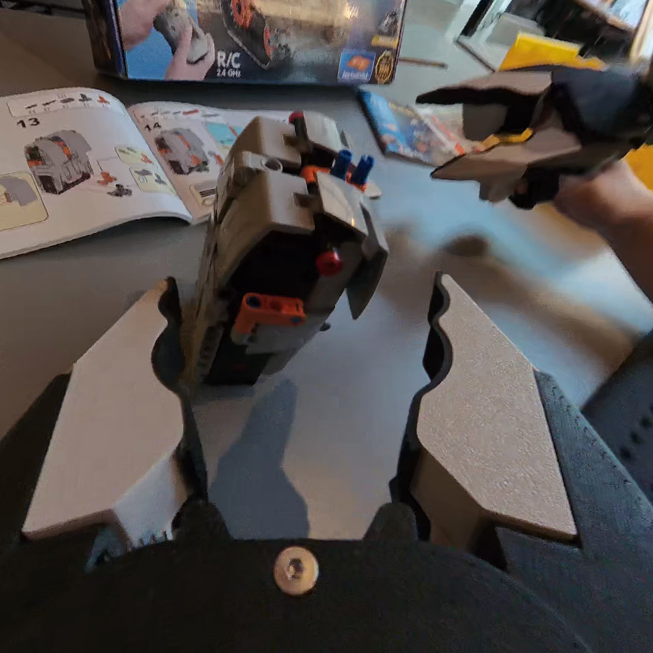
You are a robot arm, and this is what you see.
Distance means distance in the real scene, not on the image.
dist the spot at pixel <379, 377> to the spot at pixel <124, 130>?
distance from the spot at pixel <379, 377> to the spot at pixel <124, 130> is roughly 9.2 inches
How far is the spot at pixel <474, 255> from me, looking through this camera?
The spot at pixel <474, 255> appears at a camera distance of 13.8 inches.
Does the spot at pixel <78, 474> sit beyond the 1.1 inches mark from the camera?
yes
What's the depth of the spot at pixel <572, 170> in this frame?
The spot at pixel <572, 170> is at a depth of 10.9 inches.
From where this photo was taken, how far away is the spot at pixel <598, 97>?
The camera is separated from the spot at pixel <598, 97> by 11.2 inches.
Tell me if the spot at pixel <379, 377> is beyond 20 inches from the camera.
no
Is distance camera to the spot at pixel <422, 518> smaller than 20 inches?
yes
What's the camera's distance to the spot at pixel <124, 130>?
The distance from the camera to the spot at pixel <124, 130> is 9.5 inches.
